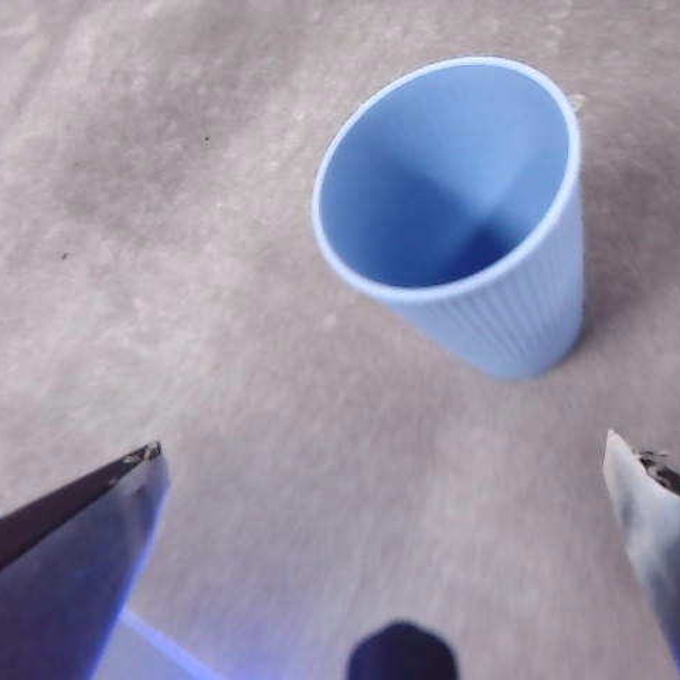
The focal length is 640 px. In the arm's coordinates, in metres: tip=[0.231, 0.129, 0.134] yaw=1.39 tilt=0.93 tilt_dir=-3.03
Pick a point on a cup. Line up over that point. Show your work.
Cup: at (448, 216)
Going straight down, the gripper lands at: (509, 560)
Offset right in the picture ≈ -0.002 m
Offset up in the picture ≈ 0.119 m
Picture right, in the arm's axes = (cos(yaw), sin(yaw)) = (cos(1.39), sin(1.39)) = (0.180, 0.984)
Picture up, in the arm's axes = (-sin(yaw), cos(yaw)) = (-0.984, 0.180)
Move = offset right · picture right + offset up · picture up = -0.002 · (0.180, 0.984) + 0.119 · (-0.984, 0.180) = (-0.117, 0.019) m
Goal = tip + move = (0.231, 0.129) + (-0.117, 0.019) = (0.114, 0.148) m
Distance to move = √((-0.117)² + 0.019²) = 0.119 m
Lined up before the move (within 0.02 m)? 0.119 ≥ 0.02, so no
